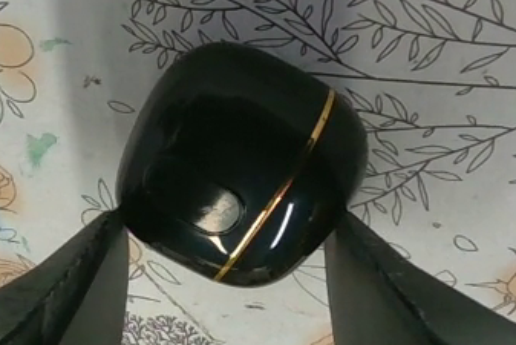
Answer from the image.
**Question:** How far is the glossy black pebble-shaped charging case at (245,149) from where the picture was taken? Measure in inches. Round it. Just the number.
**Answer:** 5

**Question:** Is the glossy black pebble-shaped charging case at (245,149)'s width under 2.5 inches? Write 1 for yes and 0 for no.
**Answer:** 1

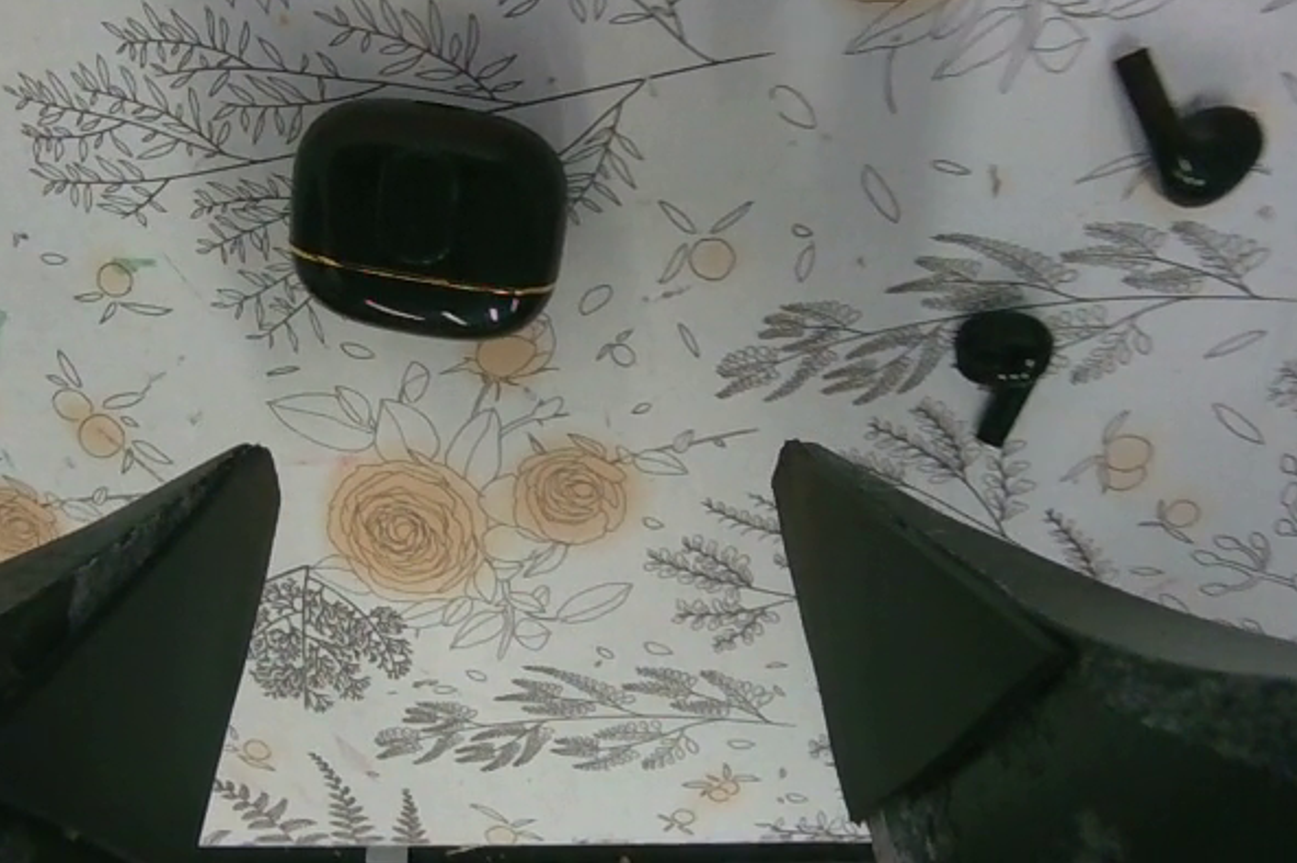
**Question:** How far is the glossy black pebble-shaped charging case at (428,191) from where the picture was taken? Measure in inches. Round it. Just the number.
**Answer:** 7

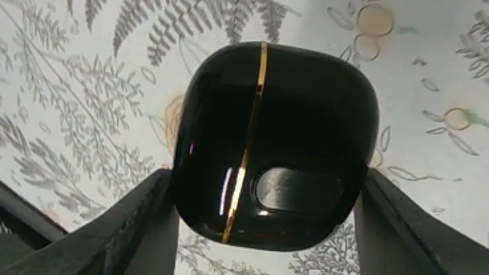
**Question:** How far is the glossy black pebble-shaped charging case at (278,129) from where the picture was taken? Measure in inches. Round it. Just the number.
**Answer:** 5

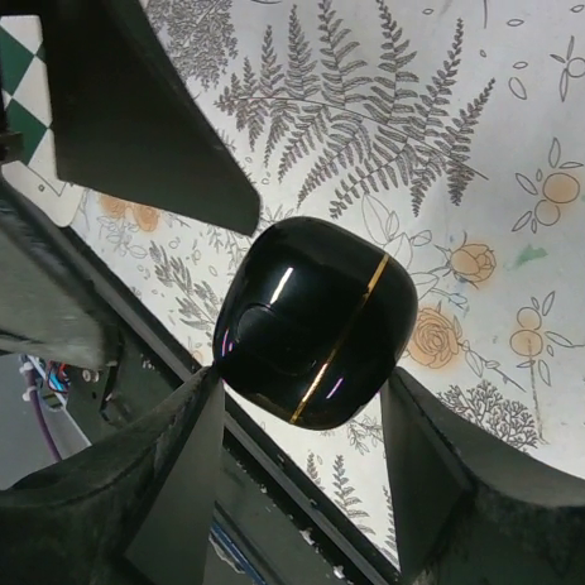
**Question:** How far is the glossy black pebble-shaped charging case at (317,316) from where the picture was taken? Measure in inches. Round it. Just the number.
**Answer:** 5

